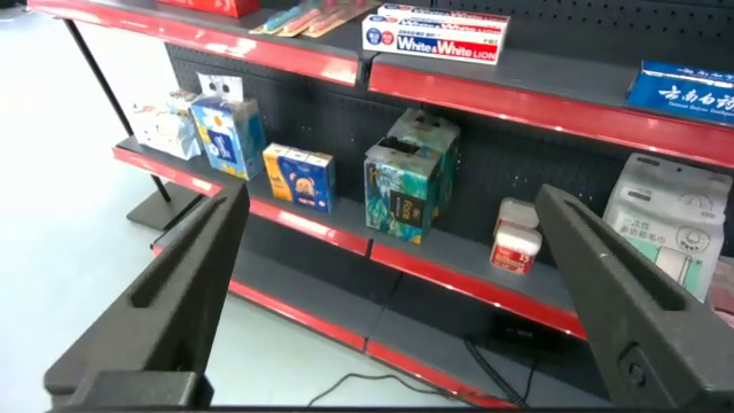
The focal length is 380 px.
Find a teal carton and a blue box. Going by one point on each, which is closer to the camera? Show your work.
Teal carton: at (401, 164), depth ≈ 69.7 cm
Blue box: at (684, 91), depth ≈ 41.5 cm
Compare the depths: 41.5 < 69.7
Closer: blue box
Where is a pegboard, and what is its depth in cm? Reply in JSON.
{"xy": [677, 22], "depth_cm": 58.7}
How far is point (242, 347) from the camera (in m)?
1.104
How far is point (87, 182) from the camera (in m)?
1.653
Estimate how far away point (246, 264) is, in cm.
118.9
